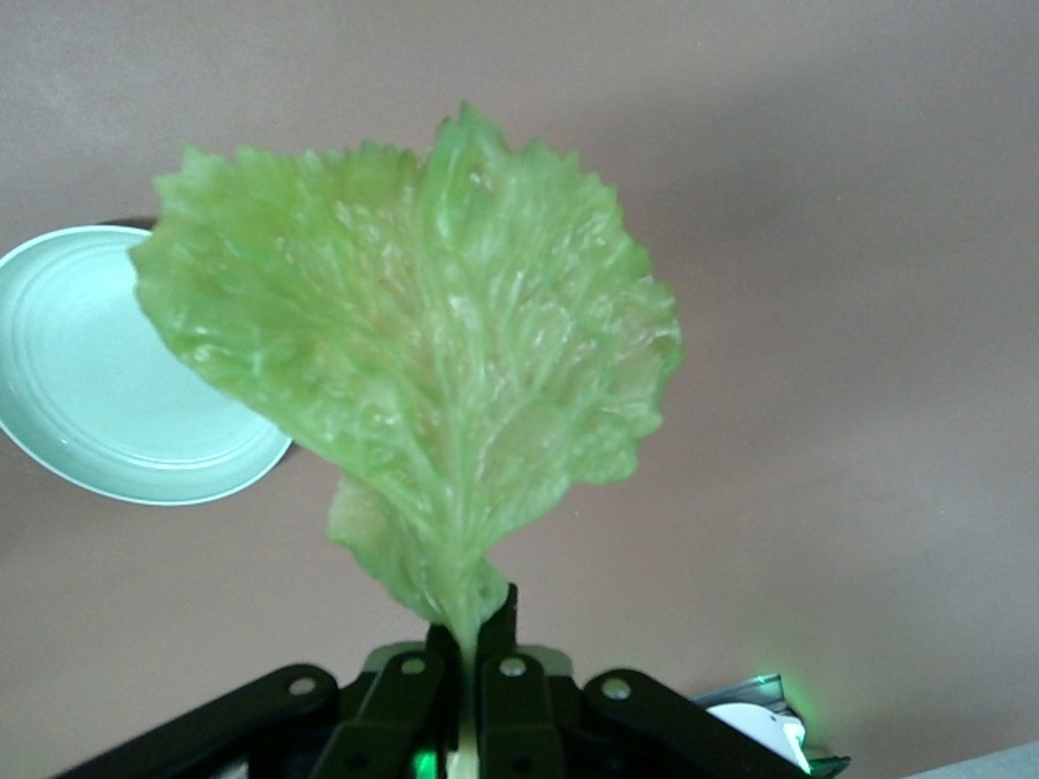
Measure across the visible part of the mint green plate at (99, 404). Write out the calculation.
Actual size ≈ 19.4 cm
Edges: (18, 246), (192, 502)
Size in pixels = √((192 - 18)² + (502 - 246)²) = 310 px
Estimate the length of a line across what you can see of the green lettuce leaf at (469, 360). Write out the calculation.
Actual size ≈ 10.0 cm
Edges: (244, 147), (599, 483)
Size in pixels = √((599 - 244)² + (483 - 147)²) = 489 px
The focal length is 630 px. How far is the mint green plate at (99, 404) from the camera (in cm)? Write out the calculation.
Depth = focal length × actual size / size in pixels = 630 × 19.4 / 310 = 39.4 cm
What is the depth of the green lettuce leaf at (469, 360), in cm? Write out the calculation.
Depth = focal length × actual size / size in pixels = 630 × 10.0 / 489 = 12.9 cm
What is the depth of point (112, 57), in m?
0.345
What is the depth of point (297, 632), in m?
0.552
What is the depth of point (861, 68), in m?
0.395
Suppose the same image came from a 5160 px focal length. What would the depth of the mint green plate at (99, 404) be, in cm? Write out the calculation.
Depth = focal length × actual size / size in pixels = 5160 × 19.4 / 310 = 322.9 cm
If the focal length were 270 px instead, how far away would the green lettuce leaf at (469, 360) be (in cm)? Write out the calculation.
Depth = focal length × actual size / size in pixels = 270 × 10.0 / 489 = 5.5 cm
